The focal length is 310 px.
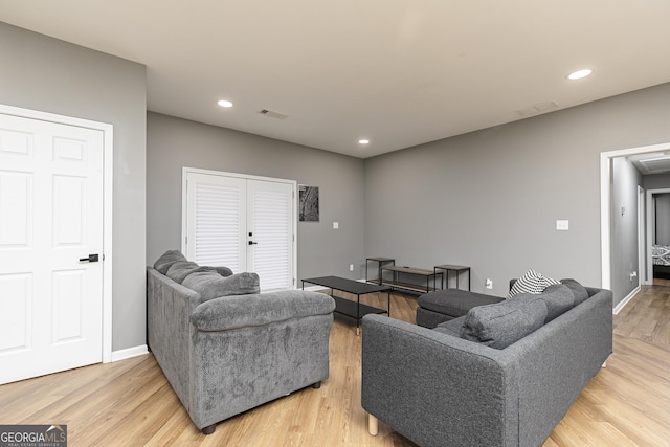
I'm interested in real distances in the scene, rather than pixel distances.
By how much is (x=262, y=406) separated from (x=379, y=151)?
4869 millimetres

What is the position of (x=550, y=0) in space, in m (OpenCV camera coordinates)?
(1.39, -1.44, 2.02)

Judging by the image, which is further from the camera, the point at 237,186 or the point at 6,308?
the point at 237,186

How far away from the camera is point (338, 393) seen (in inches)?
86.4

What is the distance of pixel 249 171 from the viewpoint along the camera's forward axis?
486 cm

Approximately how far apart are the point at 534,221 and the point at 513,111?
1445mm

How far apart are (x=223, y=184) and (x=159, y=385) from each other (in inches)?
115

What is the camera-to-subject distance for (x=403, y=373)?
58.2 inches

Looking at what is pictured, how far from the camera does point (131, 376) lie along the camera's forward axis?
2.44 metres

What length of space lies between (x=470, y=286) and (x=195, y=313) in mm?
4206

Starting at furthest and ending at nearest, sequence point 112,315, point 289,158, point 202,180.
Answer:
point 289,158, point 202,180, point 112,315

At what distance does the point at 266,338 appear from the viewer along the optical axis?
1925 millimetres

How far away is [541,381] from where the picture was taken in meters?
1.34

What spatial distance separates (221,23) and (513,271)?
4407mm

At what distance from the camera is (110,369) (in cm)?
256

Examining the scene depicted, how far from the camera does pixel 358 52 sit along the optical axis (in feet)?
8.66

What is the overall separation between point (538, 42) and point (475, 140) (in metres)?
2.35

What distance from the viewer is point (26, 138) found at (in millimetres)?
2371

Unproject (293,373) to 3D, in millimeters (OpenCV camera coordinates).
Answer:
(-275, 994, 2074)

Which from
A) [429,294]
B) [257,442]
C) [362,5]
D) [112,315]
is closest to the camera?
[257,442]

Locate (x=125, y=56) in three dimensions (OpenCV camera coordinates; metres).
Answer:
(-1.84, -1.47, 2.74)

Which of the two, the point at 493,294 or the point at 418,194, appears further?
the point at 418,194

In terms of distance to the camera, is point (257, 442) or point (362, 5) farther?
point (362, 5)
